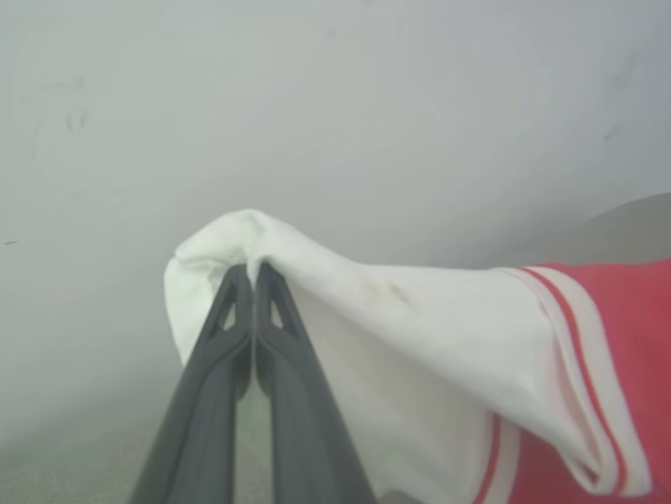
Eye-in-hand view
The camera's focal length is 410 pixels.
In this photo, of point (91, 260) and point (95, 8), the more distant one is point (91, 260).
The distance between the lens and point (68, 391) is 46.8 centimetres.
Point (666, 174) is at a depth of 77.7 centimetres.
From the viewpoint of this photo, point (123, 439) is 32.6 centimetres away.
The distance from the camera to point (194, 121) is 37.6 centimetres.
